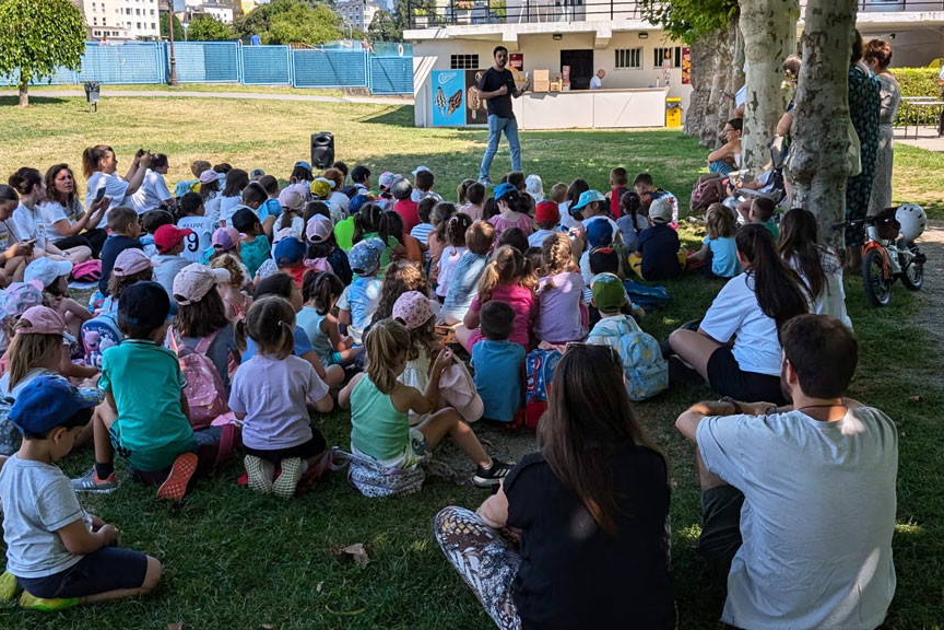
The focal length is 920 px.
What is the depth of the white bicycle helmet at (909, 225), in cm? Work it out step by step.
Endpoints: (910, 203), (910, 241)
Physical span ≈ 30.0 cm
Apparent span = 241 - 203 = 38 px
Depth = focal length × physical span / apparent span = 920 × 30.0 / 38 = 726.3 cm
